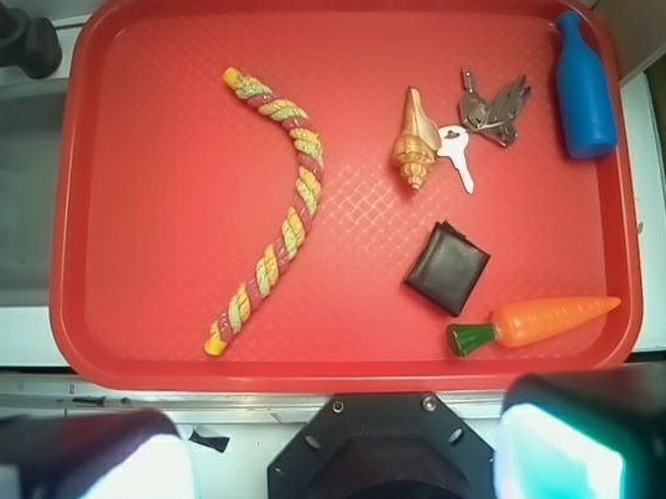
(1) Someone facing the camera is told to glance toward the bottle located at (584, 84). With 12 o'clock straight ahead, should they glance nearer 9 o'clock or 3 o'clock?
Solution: 9 o'clock
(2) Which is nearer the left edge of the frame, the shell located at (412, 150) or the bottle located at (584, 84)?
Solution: The shell
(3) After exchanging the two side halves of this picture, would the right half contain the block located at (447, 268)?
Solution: No
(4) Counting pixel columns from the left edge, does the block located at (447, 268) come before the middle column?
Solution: No
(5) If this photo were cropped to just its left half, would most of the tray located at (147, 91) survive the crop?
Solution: Yes
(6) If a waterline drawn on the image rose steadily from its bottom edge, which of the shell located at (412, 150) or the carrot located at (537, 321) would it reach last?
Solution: The shell
